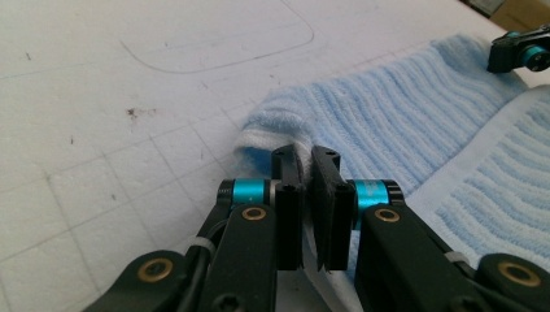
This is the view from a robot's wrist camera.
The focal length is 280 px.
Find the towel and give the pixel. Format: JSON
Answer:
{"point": [402, 111]}
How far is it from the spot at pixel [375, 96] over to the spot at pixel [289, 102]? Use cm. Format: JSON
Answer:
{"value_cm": 7.2}
